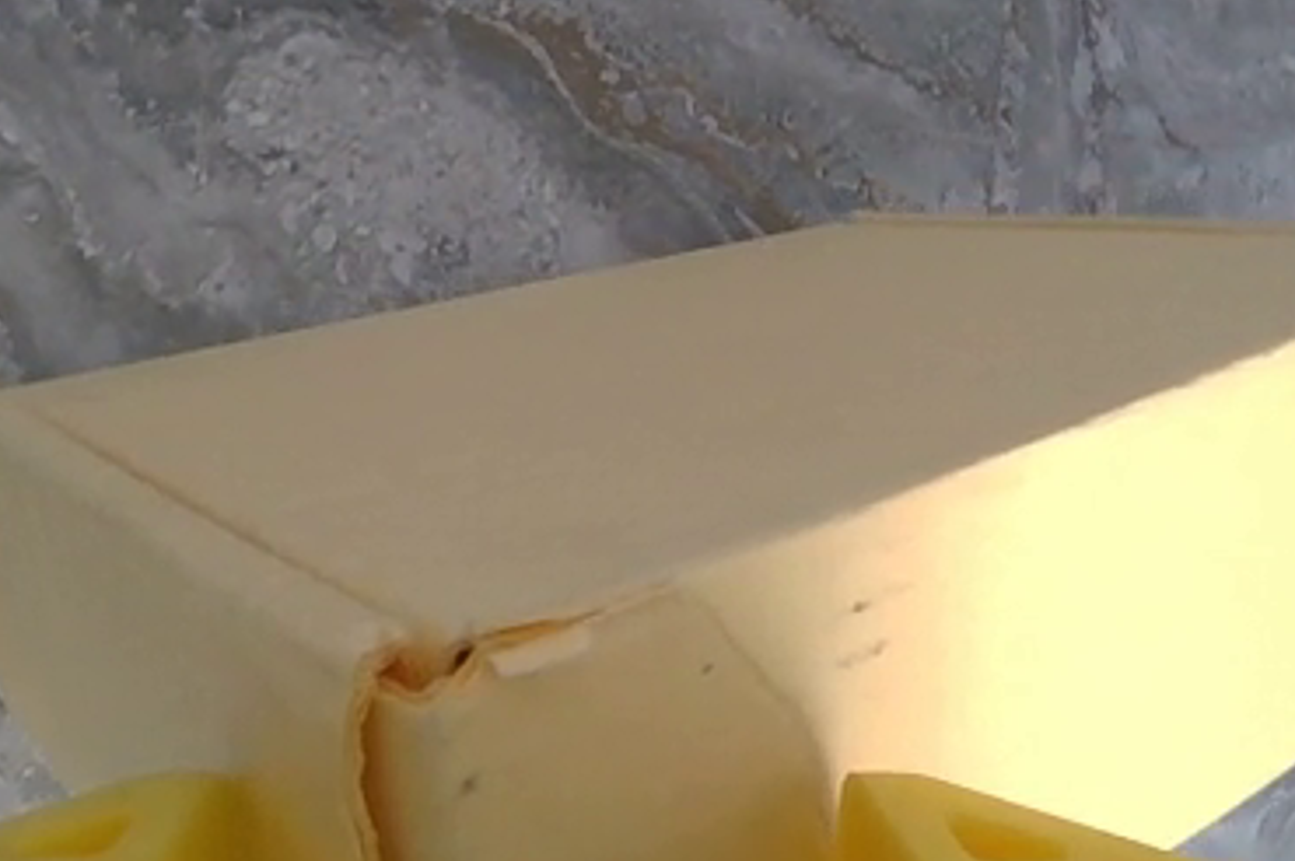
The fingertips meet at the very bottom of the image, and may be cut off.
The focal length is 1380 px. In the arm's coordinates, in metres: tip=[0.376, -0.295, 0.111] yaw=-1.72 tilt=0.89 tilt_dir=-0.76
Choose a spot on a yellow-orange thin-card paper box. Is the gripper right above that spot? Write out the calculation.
Yellow-orange thin-card paper box: at (544, 593)
Where the gripper would land: (537, 851)
Gap right in the picture ≈ -0.009 m
Gap up in the picture ≈ 0.017 m
Picture right, in the arm's axes = (cos(yaw), sin(yaw)) = (cos(-1.72), sin(-1.72)) = (-0.149, -0.989)
Picture up, in the arm's axes = (-sin(yaw), cos(yaw)) = (0.989, -0.149)
Move = gap right × picture right + gap up × picture up = -0.009 × (-0.149, -0.989) + 0.017 × (0.989, -0.149) = (0.018, 0.006) m
New position = tip + move = (0.376, -0.295) + (0.018, 0.006) = (0.394, -0.289) m
Length of the move = √(0.018² + 0.006²) = 0.019 m
Lined up (within 0.02 m)? 0.019 < 0.02, so yes
